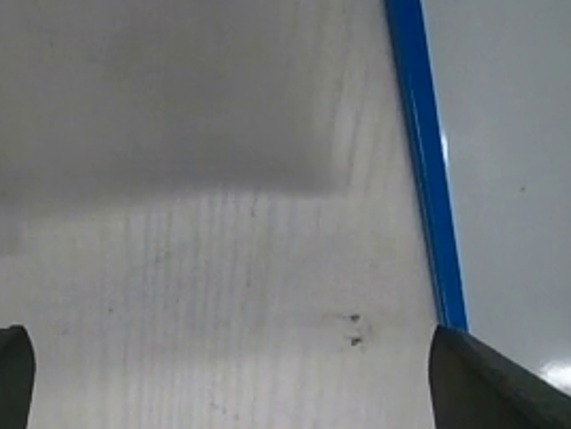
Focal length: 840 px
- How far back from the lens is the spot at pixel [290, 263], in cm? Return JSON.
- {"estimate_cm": 18.1}
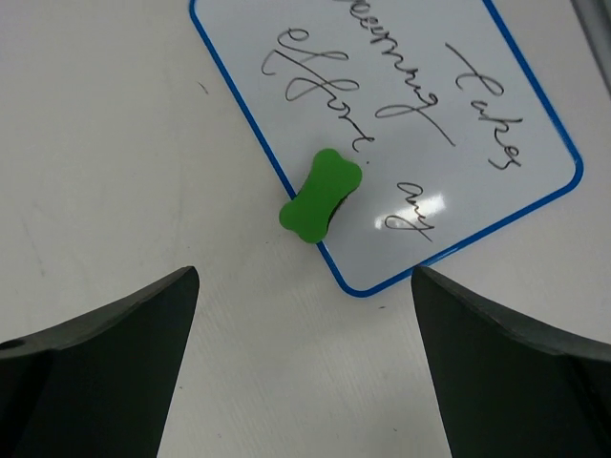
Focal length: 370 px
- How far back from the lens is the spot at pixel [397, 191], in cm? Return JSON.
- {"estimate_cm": 30.8}
